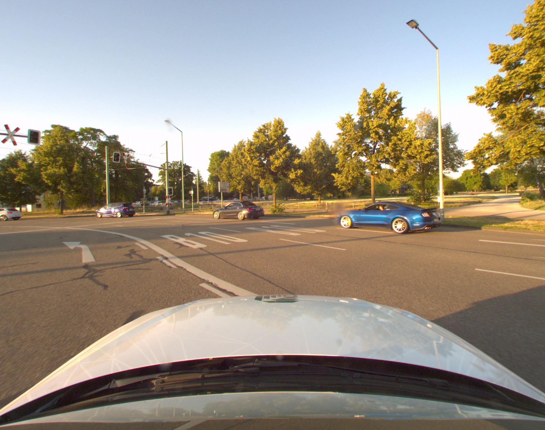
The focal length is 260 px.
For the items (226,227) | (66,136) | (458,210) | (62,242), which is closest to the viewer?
(62,242)

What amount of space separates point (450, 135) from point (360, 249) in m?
21.1

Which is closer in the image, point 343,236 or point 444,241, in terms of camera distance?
point 444,241

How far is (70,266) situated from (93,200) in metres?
46.4

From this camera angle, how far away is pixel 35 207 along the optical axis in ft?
139

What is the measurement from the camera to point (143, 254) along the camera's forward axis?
750 cm

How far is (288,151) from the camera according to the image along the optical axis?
79.2 ft

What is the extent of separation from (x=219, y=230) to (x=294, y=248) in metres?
5.62

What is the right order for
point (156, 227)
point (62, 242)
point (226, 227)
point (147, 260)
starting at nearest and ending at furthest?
point (147, 260), point (62, 242), point (226, 227), point (156, 227)

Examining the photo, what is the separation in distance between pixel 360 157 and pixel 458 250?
12.3 meters

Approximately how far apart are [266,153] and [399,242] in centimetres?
1860

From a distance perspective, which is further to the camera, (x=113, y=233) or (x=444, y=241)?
(x=113, y=233)

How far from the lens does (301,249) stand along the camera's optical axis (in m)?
7.70

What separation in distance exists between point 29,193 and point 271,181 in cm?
4149

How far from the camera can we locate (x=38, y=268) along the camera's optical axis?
608 cm

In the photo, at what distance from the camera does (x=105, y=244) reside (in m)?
9.30

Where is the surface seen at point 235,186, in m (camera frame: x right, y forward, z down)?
(-5.43, 38.33, -4.26)

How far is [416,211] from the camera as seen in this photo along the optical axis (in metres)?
10.5

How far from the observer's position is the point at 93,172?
41429 mm

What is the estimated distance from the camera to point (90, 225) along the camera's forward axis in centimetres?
1770

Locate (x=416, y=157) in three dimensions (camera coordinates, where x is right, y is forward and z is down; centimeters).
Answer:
(945, 1691, -377)

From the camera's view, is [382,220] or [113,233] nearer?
[382,220]

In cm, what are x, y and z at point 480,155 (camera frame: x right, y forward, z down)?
(1034, 1279, -294)
